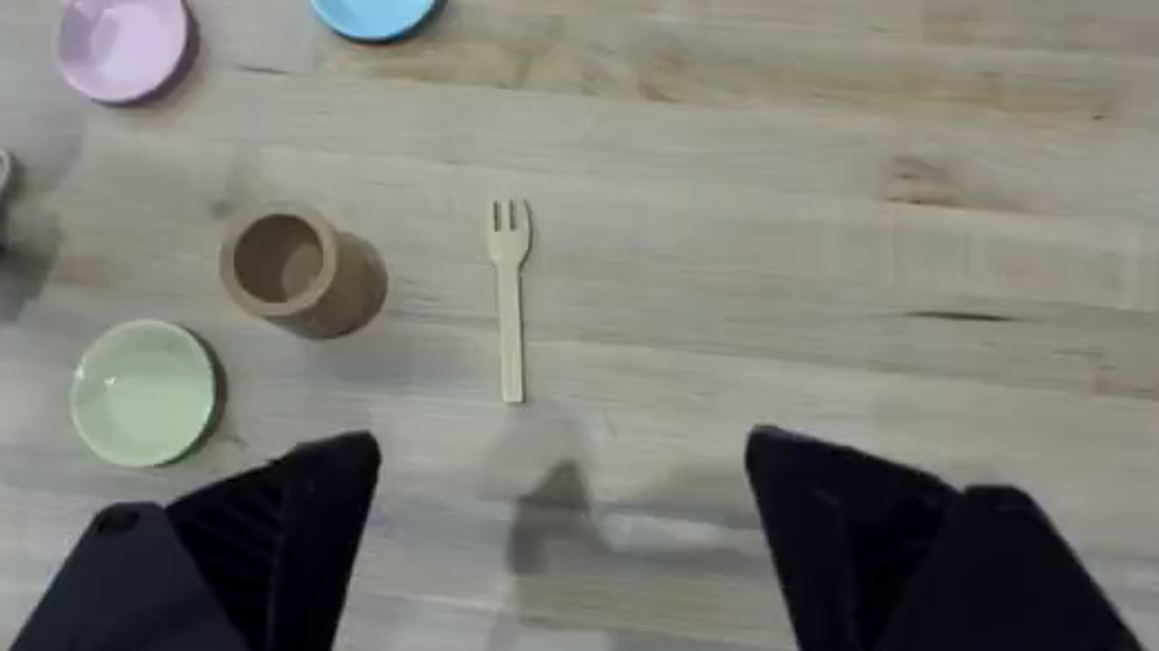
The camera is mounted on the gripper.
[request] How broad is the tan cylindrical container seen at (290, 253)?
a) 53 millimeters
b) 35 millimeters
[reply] a)
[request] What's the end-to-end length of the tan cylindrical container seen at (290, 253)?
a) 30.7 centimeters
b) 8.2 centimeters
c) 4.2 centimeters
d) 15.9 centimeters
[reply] b)
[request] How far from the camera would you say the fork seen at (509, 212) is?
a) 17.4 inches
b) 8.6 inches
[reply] a)
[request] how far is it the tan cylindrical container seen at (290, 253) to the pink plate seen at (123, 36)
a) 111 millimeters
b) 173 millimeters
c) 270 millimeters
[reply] b)
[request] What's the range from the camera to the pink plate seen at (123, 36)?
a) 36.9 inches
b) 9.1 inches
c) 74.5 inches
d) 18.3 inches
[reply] d)
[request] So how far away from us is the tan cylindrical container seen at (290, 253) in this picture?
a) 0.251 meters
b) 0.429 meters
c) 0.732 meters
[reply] b)
